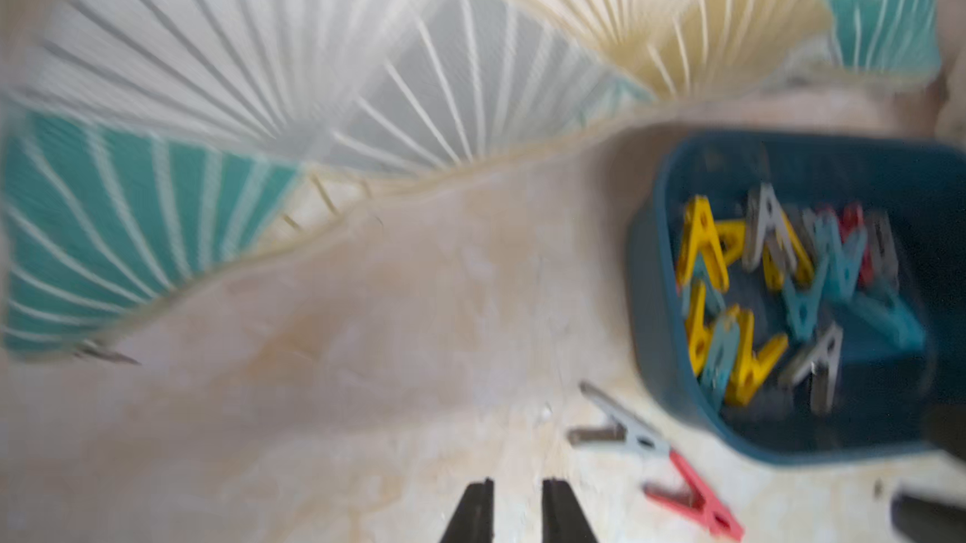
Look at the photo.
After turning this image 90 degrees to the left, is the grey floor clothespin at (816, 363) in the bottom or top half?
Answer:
top
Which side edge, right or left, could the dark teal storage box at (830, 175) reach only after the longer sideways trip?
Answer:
left
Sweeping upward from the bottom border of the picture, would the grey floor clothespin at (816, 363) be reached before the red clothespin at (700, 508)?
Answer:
no
